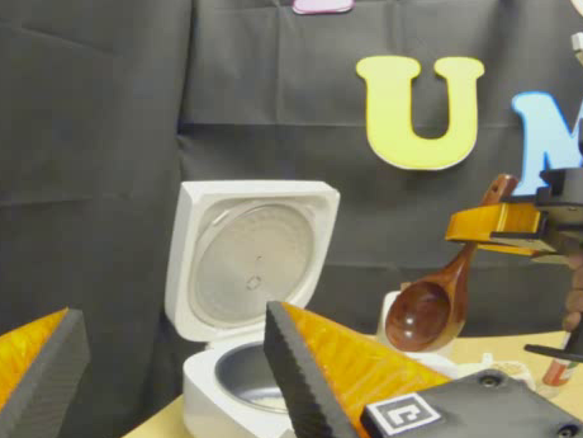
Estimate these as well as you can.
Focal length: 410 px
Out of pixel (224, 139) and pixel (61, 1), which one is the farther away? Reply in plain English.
Farther: pixel (224, 139)
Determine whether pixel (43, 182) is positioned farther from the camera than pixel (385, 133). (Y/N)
N
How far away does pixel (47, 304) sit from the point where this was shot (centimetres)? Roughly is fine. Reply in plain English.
Pixel (47, 304) sits about 75 centimeters away.
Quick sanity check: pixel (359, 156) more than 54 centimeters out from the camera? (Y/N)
Y
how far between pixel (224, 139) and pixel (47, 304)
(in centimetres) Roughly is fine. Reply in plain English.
Somewhere around 69 centimeters.
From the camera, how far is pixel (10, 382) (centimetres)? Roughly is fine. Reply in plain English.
It's roughly 9 centimeters from the lens.
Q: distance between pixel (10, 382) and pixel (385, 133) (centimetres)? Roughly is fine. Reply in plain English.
Estimated: 101 centimeters.
